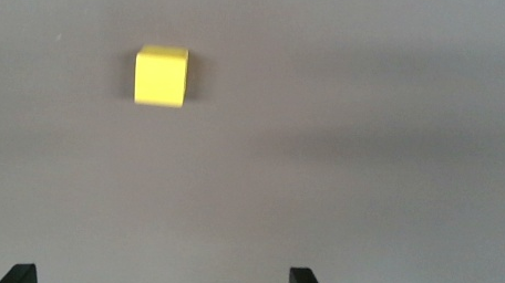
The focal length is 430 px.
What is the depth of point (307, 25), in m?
0.46
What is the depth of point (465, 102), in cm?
47.7
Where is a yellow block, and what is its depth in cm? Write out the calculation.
Pixel: (162, 65)
Opposite edges: (158, 105), (163, 47)
Apparent span = sqrt((163 - 158)**2 + (105 - 47)**2) = 58 px
True span ~ 6.3 cm
Distance = focal length * true span / apparent span = 430 * 6.3 / 58 = 46.7 cm
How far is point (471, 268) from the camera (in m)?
0.55
